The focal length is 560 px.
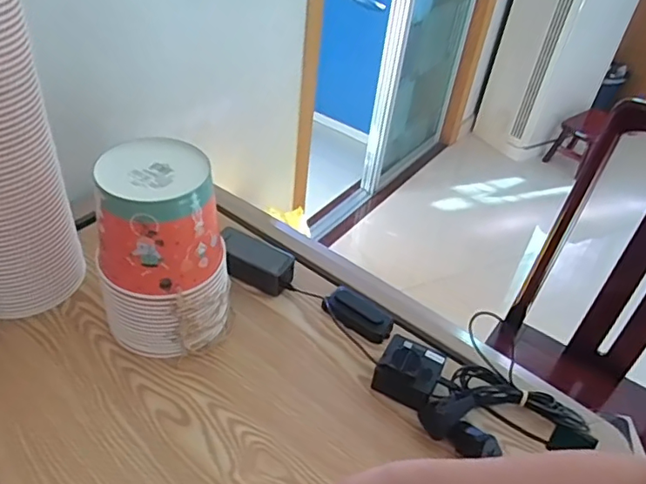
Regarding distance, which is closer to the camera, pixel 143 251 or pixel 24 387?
pixel 143 251

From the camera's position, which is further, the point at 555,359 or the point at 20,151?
the point at 555,359

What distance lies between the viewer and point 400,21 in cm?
208.8

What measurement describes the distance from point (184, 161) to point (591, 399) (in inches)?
43.40

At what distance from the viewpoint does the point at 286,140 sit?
155.7 centimetres

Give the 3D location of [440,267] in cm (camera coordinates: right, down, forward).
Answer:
(49.1, 10.7, 231.4)

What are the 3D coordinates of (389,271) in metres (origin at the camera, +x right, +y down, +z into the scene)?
(0.277, 0.121, 2.307)

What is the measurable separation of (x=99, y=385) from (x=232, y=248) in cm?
26.7

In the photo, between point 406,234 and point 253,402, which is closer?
point 253,402

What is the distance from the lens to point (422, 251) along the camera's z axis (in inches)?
90.18

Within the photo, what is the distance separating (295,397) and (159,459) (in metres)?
0.18

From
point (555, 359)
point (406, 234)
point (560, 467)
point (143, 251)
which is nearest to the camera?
point (560, 467)

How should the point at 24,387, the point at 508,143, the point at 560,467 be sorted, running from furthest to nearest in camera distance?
1. the point at 508,143
2. the point at 24,387
3. the point at 560,467

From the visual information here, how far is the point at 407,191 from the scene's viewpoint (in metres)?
2.29

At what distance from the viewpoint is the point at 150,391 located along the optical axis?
0.70 meters

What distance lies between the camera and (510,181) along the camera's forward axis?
2.57 meters

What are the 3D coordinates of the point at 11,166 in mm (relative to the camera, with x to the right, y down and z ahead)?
(-373, -90, 665)

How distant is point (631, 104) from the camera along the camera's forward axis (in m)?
1.04

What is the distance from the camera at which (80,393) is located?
69.5 cm

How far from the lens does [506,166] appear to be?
2.69 m

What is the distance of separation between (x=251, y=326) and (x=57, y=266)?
0.28m

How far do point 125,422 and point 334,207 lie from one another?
5.633 feet

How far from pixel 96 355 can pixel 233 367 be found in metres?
0.18
